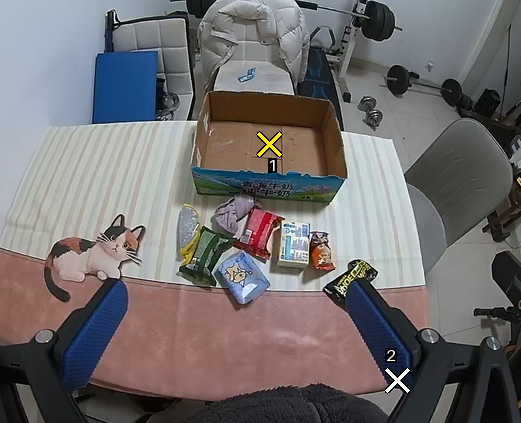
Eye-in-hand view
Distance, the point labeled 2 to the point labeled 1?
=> 64.3 centimeters
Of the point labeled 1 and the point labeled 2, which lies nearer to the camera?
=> The point labeled 2
